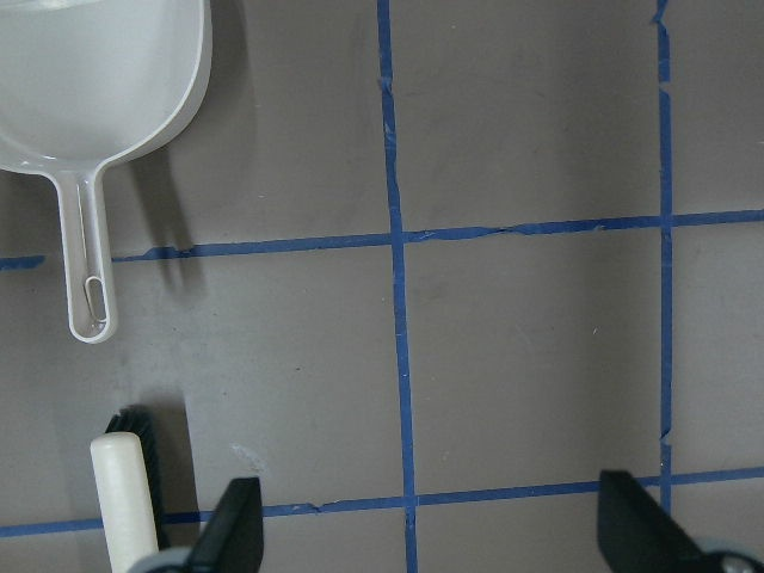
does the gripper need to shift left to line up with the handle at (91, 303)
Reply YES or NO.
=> YES
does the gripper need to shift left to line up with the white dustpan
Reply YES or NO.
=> YES
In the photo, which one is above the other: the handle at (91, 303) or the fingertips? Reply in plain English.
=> In the photo, the handle at (91, 303) is above the fingertips.
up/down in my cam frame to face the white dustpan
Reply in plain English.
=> Up in the wrist-cam view.
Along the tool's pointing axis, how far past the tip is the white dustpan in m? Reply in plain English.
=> 0.317 metres ahead.
